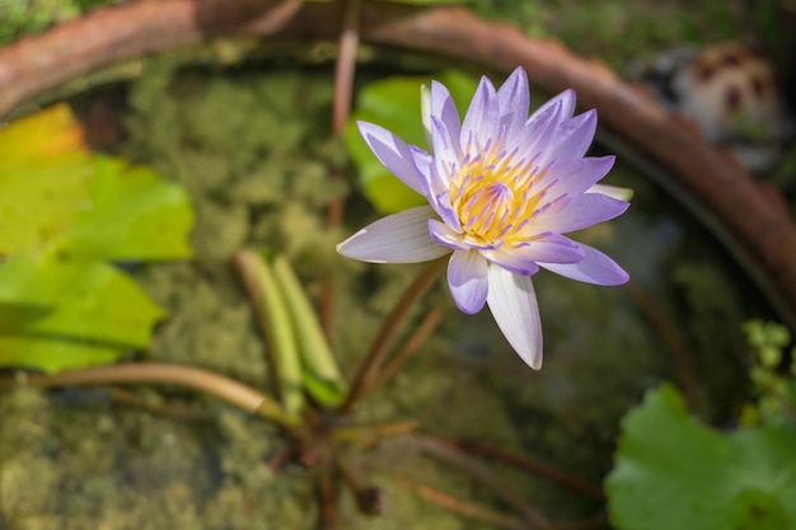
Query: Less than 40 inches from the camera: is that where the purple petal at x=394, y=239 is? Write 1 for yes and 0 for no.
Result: 1
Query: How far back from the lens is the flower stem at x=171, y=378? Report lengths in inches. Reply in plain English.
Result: The depth is 23.6 inches.
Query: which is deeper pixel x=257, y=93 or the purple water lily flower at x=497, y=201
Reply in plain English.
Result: The farther one is pixel x=257, y=93.
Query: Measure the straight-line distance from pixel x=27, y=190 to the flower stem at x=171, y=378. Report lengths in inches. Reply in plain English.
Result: 4.8 inches or so.
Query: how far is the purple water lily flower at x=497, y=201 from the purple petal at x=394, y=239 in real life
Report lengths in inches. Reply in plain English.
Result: Close to 1.7 inches.
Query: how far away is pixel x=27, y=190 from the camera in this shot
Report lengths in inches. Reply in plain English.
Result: Around 23.8 inches.
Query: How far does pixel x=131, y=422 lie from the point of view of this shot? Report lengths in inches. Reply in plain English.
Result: Looks like 24.2 inches.
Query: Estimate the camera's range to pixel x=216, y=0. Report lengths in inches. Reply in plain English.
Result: About 26.5 inches.
